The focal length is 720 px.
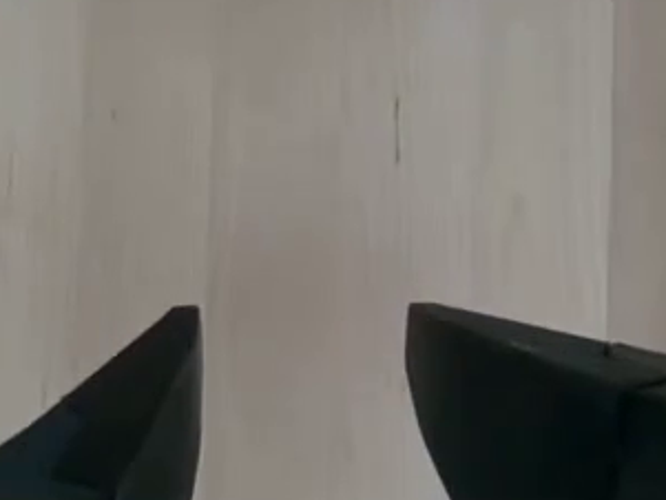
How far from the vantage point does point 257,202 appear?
257 mm

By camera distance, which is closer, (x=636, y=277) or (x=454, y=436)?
(x=454, y=436)

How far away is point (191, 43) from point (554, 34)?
0.129m

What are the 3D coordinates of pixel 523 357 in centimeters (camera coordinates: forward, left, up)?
(8.0, -2.0, -1.1)

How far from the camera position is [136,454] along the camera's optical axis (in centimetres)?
6.3

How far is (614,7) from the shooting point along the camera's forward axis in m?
0.263

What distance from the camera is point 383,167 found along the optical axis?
259mm

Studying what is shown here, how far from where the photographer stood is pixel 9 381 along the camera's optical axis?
253 millimetres

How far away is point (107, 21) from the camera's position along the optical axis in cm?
25.3

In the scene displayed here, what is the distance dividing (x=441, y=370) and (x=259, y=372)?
0.552ft

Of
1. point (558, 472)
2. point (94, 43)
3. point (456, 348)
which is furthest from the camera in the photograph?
point (94, 43)

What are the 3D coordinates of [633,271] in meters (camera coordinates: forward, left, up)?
(0.265, -0.104, -0.007)

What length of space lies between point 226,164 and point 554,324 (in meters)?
0.128

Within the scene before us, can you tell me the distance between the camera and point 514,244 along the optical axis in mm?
262

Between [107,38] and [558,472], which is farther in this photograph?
[107,38]

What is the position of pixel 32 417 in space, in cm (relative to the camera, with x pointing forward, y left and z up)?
(25.3, 11.0, -6.1)

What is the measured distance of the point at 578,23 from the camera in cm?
26.2

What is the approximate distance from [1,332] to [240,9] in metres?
0.148

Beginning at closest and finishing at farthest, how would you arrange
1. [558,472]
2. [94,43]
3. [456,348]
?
[558,472], [456,348], [94,43]

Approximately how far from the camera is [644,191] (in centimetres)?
26.5

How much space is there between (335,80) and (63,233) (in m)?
0.114

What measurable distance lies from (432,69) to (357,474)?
0.146 metres

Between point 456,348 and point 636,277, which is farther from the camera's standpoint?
point 636,277
